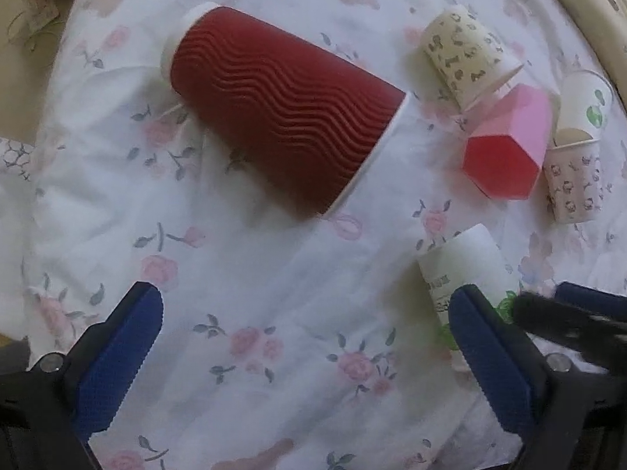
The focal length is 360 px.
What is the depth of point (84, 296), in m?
0.16
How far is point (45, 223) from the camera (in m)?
0.17
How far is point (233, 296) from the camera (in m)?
0.20
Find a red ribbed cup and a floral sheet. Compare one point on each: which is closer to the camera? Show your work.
Red ribbed cup: pixel (304, 113), depth ≈ 16.6 cm
Floral sheet: pixel (298, 397), depth ≈ 18.7 cm
Comparison: 16.6 < 18.7
Closer: red ribbed cup
